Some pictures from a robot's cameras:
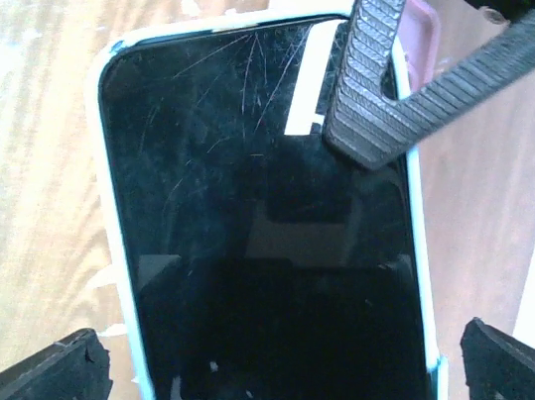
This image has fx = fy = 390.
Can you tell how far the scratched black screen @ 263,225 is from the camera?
The image puts the scratched black screen @ 263,225 at a depth of 9.4 centimetres.
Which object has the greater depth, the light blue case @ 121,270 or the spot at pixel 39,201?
Checking the light blue case @ 121,270 against the spot at pixel 39,201, the farther from the camera turns out to be the spot at pixel 39,201.
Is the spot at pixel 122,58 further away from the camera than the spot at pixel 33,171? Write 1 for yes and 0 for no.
0
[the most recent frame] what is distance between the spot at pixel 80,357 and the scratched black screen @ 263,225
From the spot at pixel 80,357 to the scratched black screen @ 263,225 it is 5.0 centimetres.
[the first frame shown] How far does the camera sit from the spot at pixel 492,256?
The distance from the camera to the spot at pixel 492,256 comes out to 42.3 centimetres.
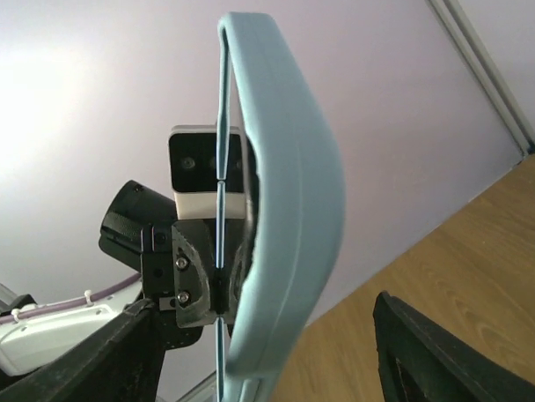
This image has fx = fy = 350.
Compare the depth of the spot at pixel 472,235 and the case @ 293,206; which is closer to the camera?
Of the two, the spot at pixel 472,235 and the case @ 293,206, the one nearest the camera is the case @ 293,206.
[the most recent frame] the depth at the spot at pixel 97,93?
The camera is separated from the spot at pixel 97,93 by 60.2 centimetres.
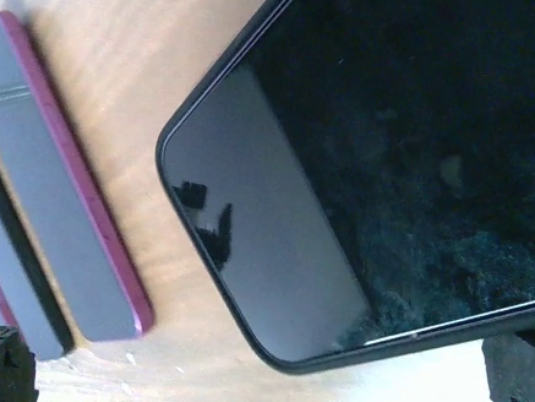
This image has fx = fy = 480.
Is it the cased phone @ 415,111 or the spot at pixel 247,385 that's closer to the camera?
Of the two, the cased phone @ 415,111 and the spot at pixel 247,385, the one nearest the camera is the cased phone @ 415,111.
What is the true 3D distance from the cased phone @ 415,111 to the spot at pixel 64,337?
Taking depth into account, the cased phone @ 415,111 and the spot at pixel 64,337 are 25.0 centimetres apart.
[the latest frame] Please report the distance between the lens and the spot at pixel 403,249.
The spot at pixel 403,249 appears at a camera distance of 9.0 centimetres.
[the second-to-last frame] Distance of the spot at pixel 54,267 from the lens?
The estimated depth of the spot at pixel 54,267 from the camera is 71.3 centimetres.
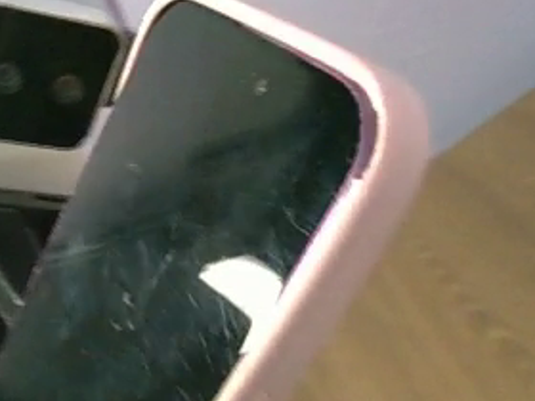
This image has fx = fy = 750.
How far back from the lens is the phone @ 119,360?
The range from the camera to the phone @ 119,360 is 13.4 centimetres.
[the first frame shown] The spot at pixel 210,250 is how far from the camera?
Looking through the camera, the spot at pixel 210,250 is about 9.5 centimetres away.
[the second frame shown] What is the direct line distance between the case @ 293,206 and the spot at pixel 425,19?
In the real scene, the case @ 293,206 and the spot at pixel 425,19 are separated by 69.4 centimetres, point to point.
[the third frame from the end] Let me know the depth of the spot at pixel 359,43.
The distance from the camera to the spot at pixel 359,43 comes out to 60.2 centimetres.
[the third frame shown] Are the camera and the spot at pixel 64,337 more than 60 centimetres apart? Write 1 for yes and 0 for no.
0
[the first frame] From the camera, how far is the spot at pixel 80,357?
The range from the camera to the spot at pixel 80,357 is 8.4 centimetres.
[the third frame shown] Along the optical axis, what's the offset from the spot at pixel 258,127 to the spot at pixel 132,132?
The spot at pixel 132,132 sits deeper in the scene than the spot at pixel 258,127, by 5.6 centimetres.
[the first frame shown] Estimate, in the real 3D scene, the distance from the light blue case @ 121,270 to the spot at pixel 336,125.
The light blue case @ 121,270 and the spot at pixel 336,125 are 6.2 centimetres apart.
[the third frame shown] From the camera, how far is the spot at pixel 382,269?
The camera is separated from the spot at pixel 382,269 by 9.5 centimetres.
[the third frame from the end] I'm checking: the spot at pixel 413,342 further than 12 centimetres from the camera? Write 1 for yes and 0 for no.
0
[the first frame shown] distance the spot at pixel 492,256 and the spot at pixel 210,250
distance from the spot at pixel 492,256 to the spot at pixel 210,250 is roughly 42.6 centimetres
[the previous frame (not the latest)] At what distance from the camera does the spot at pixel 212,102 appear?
From where the picture was taken, the spot at pixel 212,102 is about 11.4 centimetres away.
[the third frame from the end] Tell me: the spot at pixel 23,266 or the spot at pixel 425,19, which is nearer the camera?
Looking at the spot at pixel 23,266 and the spot at pixel 425,19, the camera sits closer to the spot at pixel 425,19.
